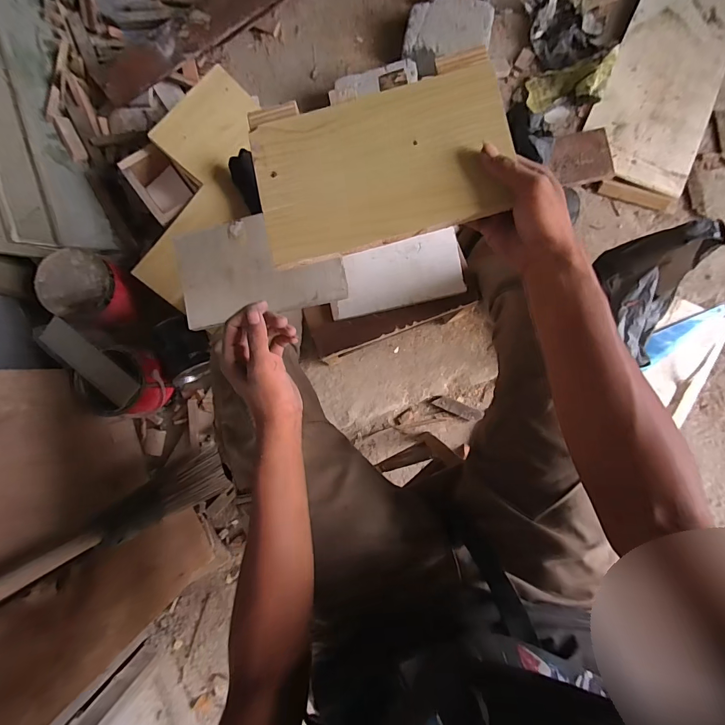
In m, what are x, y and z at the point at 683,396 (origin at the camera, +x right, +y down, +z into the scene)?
(0.766, 0.084, 0.928)

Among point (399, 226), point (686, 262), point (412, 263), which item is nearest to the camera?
point (399, 226)

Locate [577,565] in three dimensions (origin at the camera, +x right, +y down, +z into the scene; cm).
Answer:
(22.2, 21.1, 39.5)

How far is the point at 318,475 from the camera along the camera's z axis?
467 millimetres

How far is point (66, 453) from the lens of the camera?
762 mm

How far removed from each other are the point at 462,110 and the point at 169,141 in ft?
2.447

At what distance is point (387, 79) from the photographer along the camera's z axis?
38.9cm

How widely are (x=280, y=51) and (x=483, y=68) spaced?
2.902ft

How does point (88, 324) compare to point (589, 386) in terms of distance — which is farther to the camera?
point (88, 324)

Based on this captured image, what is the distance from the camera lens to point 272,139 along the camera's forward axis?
392 millimetres

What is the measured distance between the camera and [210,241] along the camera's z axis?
576 mm

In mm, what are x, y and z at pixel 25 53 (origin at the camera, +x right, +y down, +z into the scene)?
(-818, -748, 923)

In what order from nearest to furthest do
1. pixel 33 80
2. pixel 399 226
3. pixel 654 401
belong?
pixel 654 401 < pixel 399 226 < pixel 33 80

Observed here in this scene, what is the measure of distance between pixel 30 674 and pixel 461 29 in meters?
1.473

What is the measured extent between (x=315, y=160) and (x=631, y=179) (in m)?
0.921

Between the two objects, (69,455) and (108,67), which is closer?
(69,455)

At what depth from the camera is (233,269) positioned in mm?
579

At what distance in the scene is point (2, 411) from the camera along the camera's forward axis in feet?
2.213

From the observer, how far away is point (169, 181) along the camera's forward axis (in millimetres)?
949

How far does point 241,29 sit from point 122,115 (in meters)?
0.376

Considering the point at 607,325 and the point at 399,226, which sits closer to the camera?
the point at 607,325

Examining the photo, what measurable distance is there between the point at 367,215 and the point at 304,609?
1.320 feet

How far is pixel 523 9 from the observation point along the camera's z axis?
0.976 m
